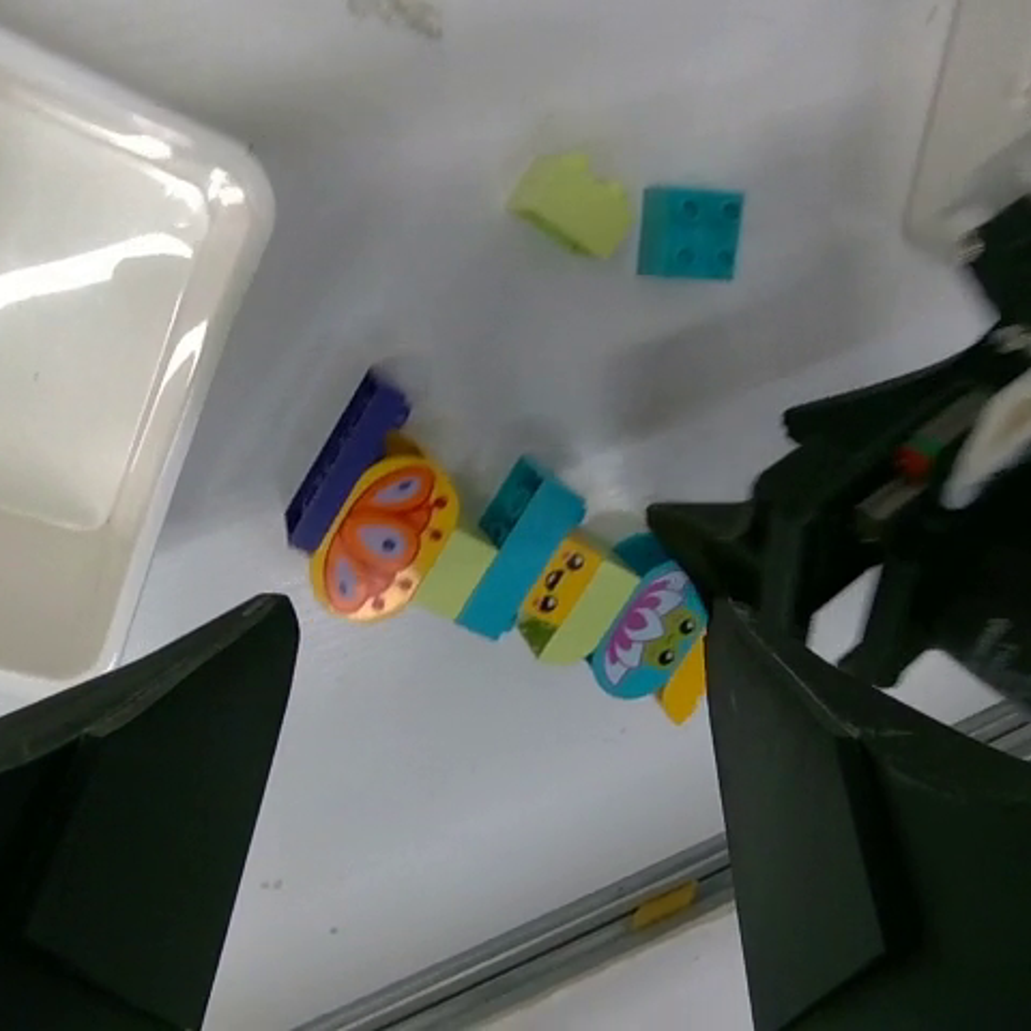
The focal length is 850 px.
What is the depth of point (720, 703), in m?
0.132
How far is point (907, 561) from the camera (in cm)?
19.8
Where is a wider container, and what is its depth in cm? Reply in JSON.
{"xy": [50, 241], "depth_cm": 25.5}
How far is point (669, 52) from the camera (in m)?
0.293
